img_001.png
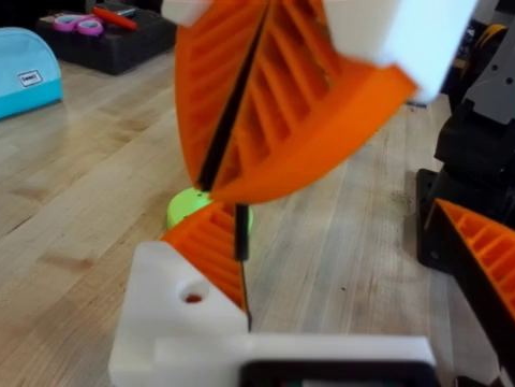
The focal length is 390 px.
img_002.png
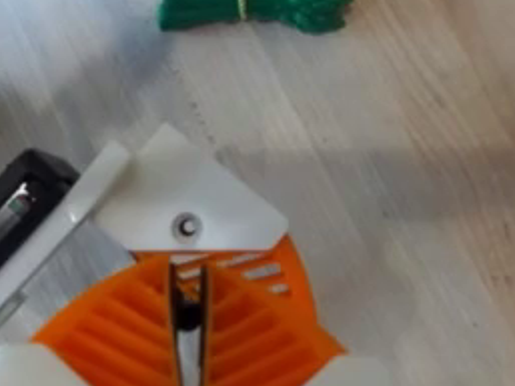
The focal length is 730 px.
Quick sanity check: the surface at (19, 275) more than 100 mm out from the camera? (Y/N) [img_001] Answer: Y
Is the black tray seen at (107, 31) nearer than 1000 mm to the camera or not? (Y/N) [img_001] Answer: Y
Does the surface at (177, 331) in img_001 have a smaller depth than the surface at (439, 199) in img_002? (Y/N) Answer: Y
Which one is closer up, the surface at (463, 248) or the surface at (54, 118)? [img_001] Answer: the surface at (463, 248)
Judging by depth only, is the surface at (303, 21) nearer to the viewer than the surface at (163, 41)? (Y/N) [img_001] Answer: Y
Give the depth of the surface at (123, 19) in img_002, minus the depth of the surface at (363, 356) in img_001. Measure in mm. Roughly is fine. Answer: 329 mm
